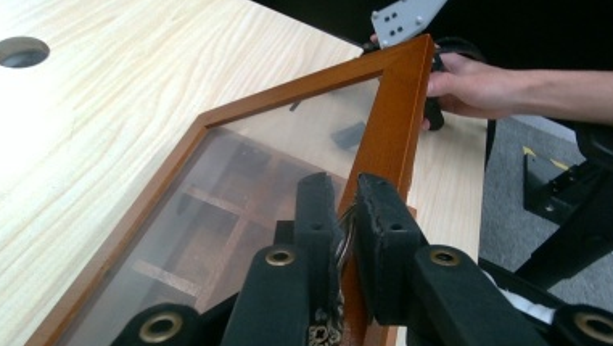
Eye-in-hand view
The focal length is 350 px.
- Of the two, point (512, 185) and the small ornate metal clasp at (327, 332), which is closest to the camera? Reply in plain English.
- Looks like the small ornate metal clasp at (327, 332).
